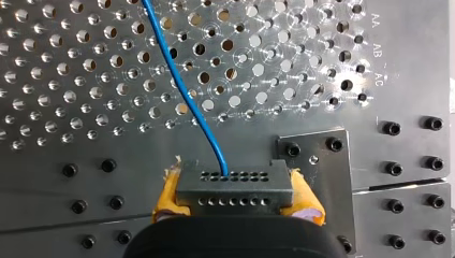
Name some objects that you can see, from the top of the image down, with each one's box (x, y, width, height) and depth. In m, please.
1. perforated metal plate: [0, 0, 450, 233], 0.242 m
2. black bolt: [425, 117, 18, 14], 0.234 m
3. black bolt: [383, 123, 18, 14], 0.236 m
4. black bolt: [326, 138, 17, 14], 0.235 m
5. black bolt: [285, 143, 15, 14], 0.237 m
6. black bolt: [426, 157, 18, 14], 0.240 m
7. black bolt: [101, 159, 16, 14], 0.247 m
8. black bolt: [385, 162, 18, 14], 0.242 m
9. black bolt: [62, 163, 16, 14], 0.249 m
10. black bolt: [427, 195, 18, 14], 0.244 m
11. black bolt: [109, 196, 15, 14], 0.254 m
12. black bolt: [387, 199, 18, 15], 0.247 m
13. black bolt: [71, 200, 17, 14], 0.254 m
14. black bolt: [117, 230, 15, 15], 0.259 m
15. black bolt: [428, 230, 18, 15], 0.247 m
16. black bolt: [388, 235, 18, 14], 0.250 m
17. black bolt: [80, 235, 17, 14], 0.262 m
18. black bolt: [337, 235, 16, 19], 0.248 m

